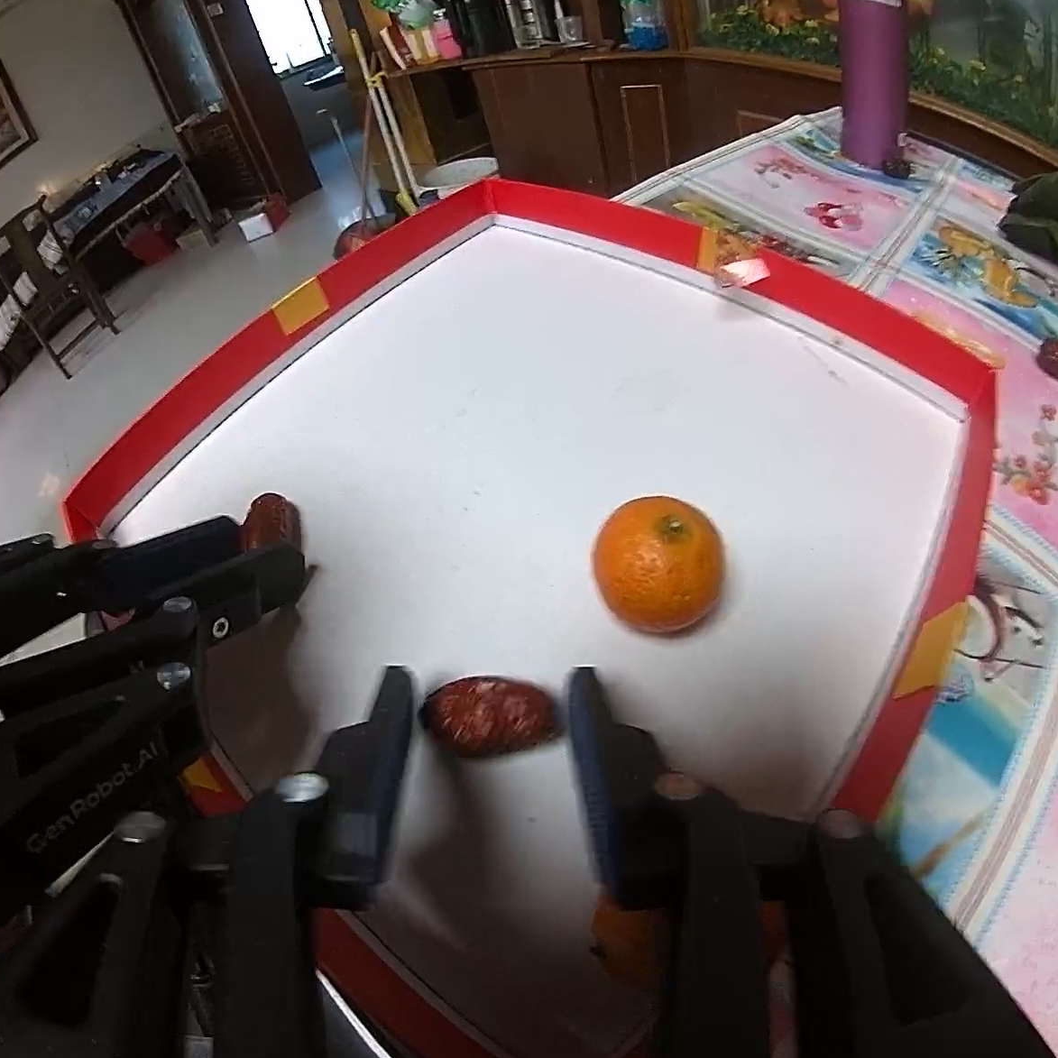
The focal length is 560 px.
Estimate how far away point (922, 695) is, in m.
0.090
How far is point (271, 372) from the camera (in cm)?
22.4
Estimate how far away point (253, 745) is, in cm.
13.6
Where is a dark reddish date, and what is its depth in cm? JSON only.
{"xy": [473, 715], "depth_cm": 11.5}
